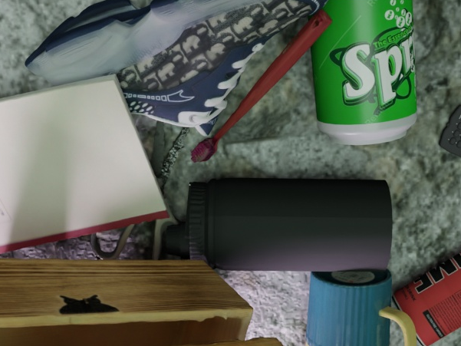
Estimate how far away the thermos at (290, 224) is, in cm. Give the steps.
Opposite edges: (165, 228), (393, 227)
Actual span parallel to the image plane ≈ 21.0 cm
Span in the image = √((393 - 165)² + (228 - 227)²) = 228 px
Focal length ≈ 700 px
Distance = focal length · actual span / span in the image = 700 · 21.0 / 228 = 64.5 cm
